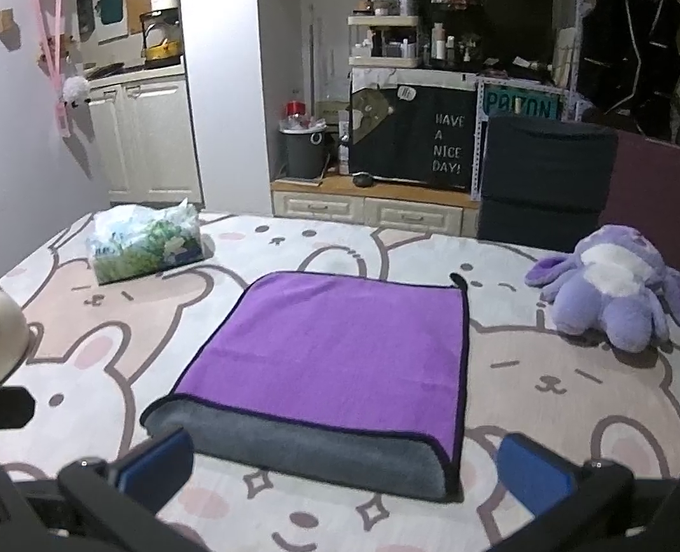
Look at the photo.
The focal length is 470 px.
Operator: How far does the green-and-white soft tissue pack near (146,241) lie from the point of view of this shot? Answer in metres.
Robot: 0.67
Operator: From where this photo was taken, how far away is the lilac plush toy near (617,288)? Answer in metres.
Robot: 0.51
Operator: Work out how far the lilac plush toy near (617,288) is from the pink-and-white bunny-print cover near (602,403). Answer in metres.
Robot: 0.15
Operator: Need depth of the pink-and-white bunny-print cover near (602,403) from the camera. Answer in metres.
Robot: 0.44
